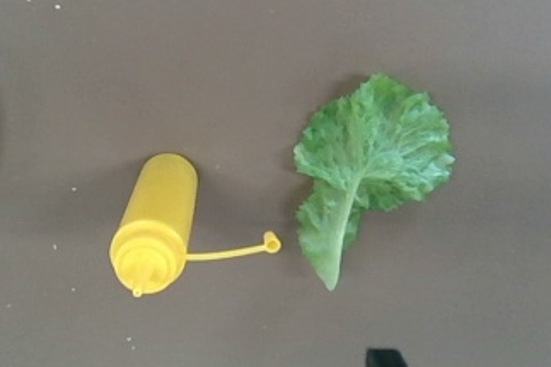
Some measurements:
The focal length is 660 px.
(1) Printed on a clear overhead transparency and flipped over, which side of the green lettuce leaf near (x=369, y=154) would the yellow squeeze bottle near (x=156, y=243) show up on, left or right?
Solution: right
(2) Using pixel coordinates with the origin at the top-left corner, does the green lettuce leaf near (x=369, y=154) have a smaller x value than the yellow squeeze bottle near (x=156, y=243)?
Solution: no
